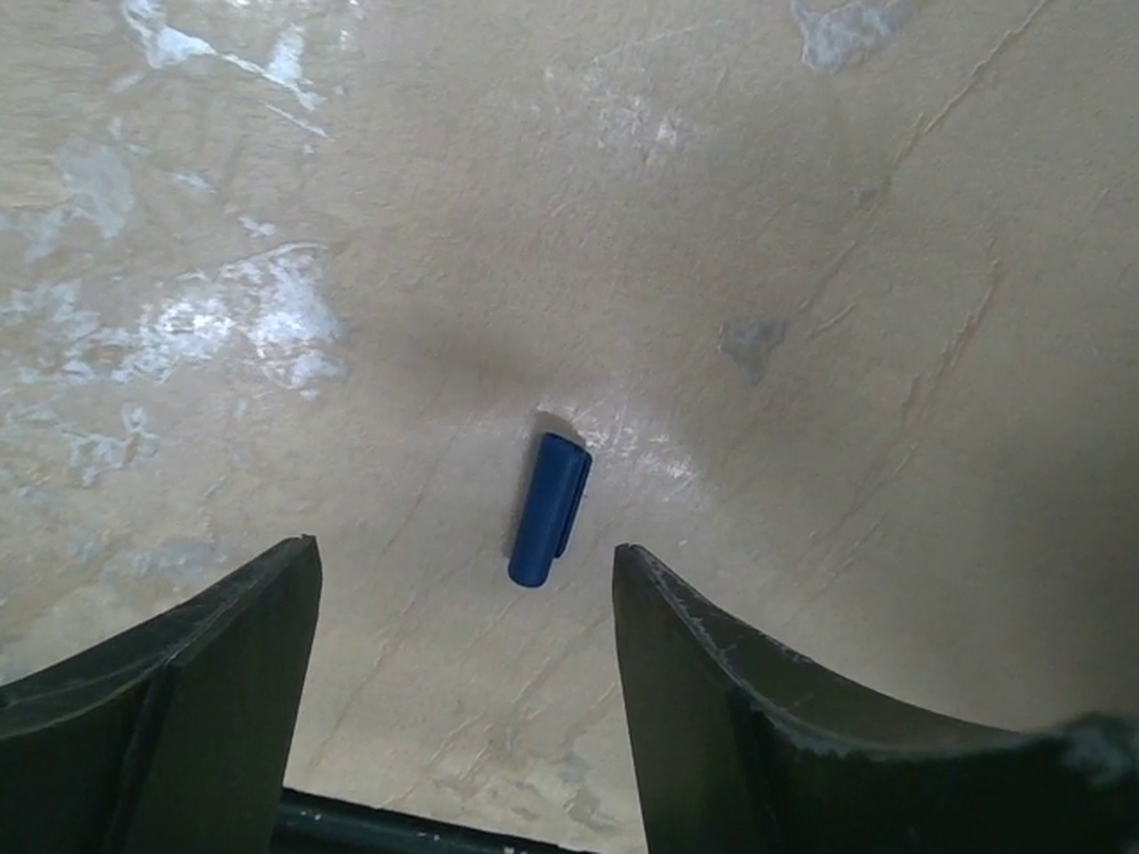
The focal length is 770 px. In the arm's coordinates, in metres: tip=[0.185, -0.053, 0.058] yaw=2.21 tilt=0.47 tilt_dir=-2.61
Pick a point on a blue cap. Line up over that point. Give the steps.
Blue cap: at (550, 509)
Where the gripper would land: (459, 456)
Error right in the picture ≈ 0.023 m
Error up in the picture ≈ -0.012 m
Picture right, in the arm's axes = (cos(yaw), sin(yaw)) = (cos(2.21), sin(2.21)) = (-0.597, 0.803)
Picture up, in the arm's axes = (-sin(yaw), cos(yaw)) = (-0.803, -0.597)
Move = error right × picture right + error up × picture up = 0.023 × (-0.597, 0.803) + (-0.012) × (-0.803, -0.597) = (-0.004, 0.026) m
Target = tip + move = (0.185, -0.053) + (-0.004, 0.026) = (0.181, -0.027) m
Length of the move = √((-0.004)² + 0.026²) = 0.026 m
Lined up already (within 0.02 m)? 0.026 ≥ 0.02, so no
